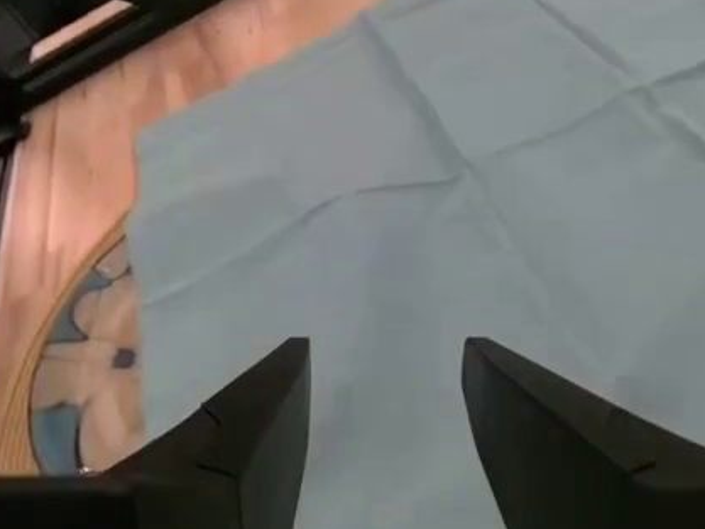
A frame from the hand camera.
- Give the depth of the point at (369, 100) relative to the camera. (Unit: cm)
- Somewhere near 41.2 cm.
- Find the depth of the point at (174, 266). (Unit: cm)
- About 36.3 cm from the camera.
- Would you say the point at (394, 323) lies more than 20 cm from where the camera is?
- yes
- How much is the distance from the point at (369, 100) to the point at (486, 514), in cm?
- 29.6 cm
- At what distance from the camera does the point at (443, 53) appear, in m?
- It's 0.414 m away.
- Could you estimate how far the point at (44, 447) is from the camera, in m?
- 0.290 m, roughly.
